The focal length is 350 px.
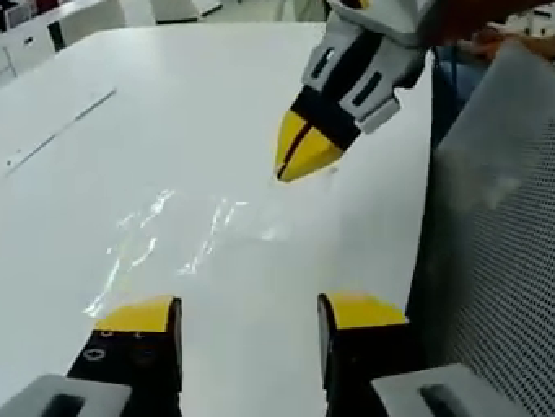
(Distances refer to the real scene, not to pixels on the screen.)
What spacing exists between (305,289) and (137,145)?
12.97 inches

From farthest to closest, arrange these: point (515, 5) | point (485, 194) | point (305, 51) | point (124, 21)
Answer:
point (124, 21) → point (305, 51) → point (485, 194) → point (515, 5)

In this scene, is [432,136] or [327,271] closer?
[327,271]

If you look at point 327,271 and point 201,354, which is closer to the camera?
point 201,354

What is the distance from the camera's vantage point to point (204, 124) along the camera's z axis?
48.7 centimetres

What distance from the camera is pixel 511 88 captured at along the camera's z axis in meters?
0.256

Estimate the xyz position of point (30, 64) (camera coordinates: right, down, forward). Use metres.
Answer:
(-1.767, -0.948, 1.834)

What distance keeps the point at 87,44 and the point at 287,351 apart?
4.005ft

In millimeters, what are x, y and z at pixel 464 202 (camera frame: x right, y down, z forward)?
(178, 3, 296)

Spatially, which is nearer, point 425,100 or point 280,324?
point 280,324

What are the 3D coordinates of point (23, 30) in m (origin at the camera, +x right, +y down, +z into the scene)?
(-1.959, -1.279, 1.852)

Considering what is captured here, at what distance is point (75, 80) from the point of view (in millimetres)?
723

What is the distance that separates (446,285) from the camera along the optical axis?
0.271 m

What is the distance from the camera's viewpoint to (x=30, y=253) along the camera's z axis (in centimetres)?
32.7

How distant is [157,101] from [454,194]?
0.495 metres

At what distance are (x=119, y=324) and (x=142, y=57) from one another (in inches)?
32.99

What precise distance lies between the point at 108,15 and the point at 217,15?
168.7 cm

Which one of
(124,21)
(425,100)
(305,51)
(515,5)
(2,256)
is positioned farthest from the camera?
(124,21)

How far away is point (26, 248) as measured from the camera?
33.2cm

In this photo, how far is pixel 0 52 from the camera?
160.4 centimetres

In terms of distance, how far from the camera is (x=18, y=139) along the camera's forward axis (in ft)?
1.746

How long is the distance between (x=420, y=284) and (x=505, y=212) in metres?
0.104

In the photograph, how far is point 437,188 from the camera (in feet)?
1.170
